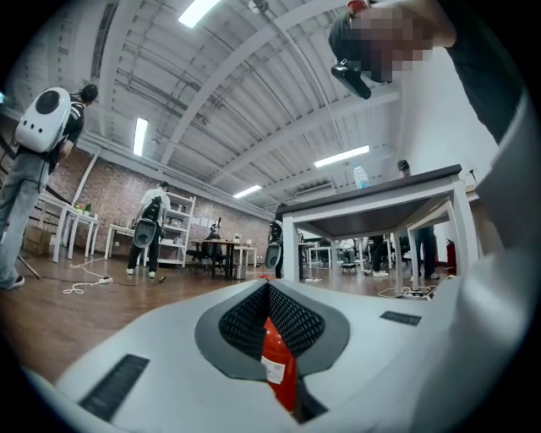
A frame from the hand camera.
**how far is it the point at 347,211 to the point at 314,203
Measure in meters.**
0.134

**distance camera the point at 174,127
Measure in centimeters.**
219.8

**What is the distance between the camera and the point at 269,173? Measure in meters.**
4.225

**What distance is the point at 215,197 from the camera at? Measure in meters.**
4.698

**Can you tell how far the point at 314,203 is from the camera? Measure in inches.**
20.0

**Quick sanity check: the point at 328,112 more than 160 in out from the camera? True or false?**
false

